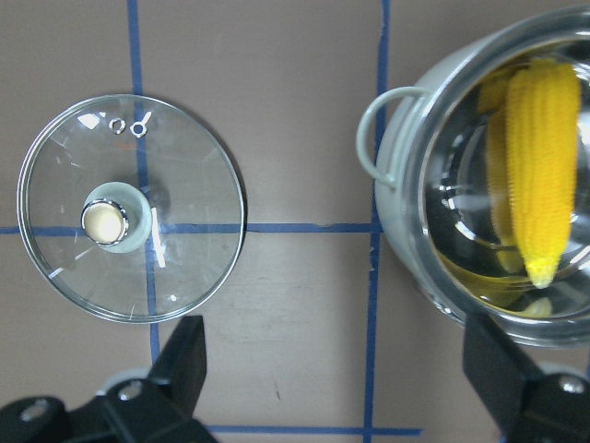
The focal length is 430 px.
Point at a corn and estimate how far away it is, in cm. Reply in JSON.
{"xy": [544, 94], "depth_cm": 32.6}
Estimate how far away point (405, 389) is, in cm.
47.3
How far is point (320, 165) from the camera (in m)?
0.430
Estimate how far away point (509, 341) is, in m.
0.122
